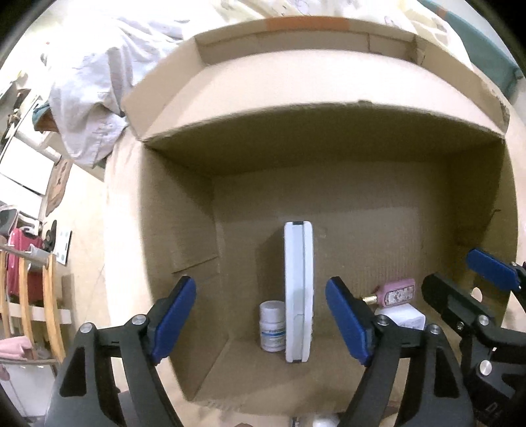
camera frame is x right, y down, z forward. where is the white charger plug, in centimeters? (13.1, 8.5, 13.3)
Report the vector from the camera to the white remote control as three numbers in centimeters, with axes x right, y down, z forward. (2.7, 4.9, 14.3)
